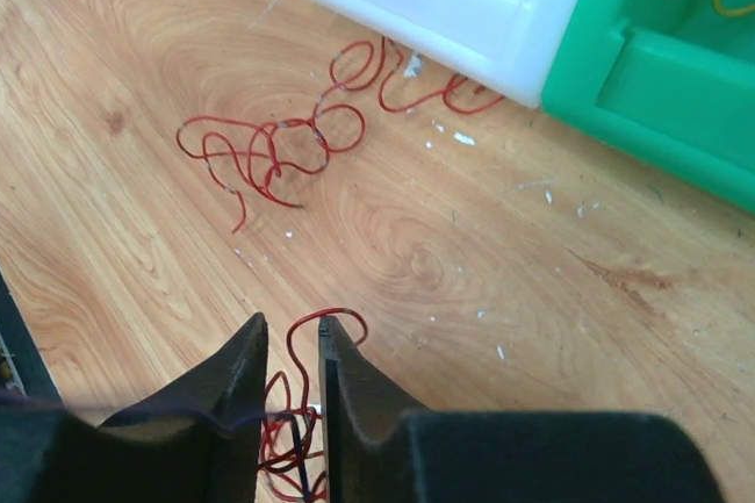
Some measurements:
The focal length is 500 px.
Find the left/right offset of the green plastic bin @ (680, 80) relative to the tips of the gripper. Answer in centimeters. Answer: Right by 9.3 centimeters
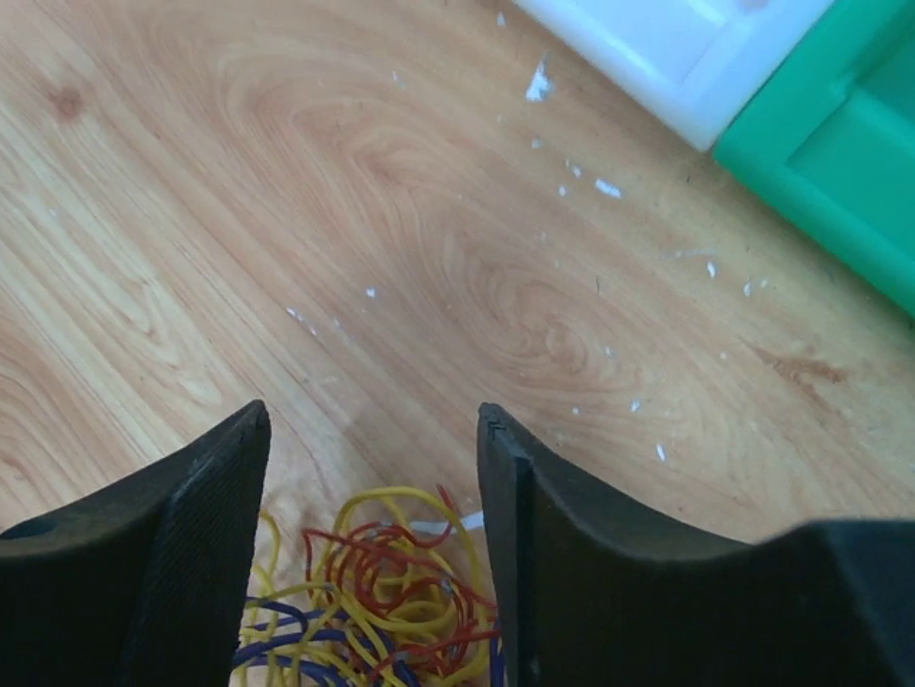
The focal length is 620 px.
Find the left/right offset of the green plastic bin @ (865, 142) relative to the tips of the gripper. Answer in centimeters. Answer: Right by 10.8 centimeters
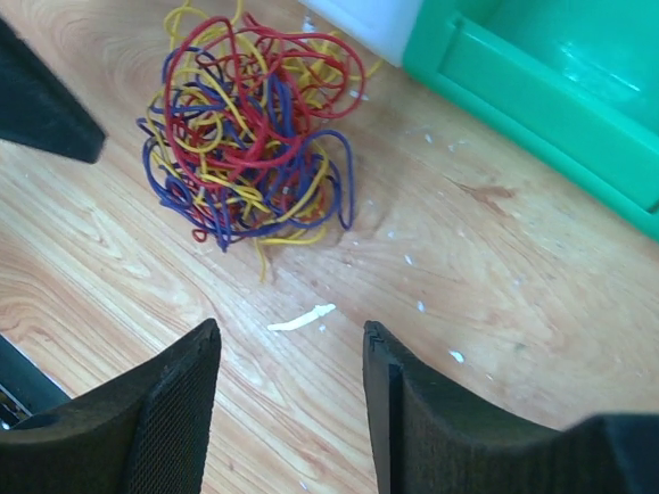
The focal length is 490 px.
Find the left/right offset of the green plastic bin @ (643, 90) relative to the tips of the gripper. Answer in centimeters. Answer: Right by 13.9 centimeters
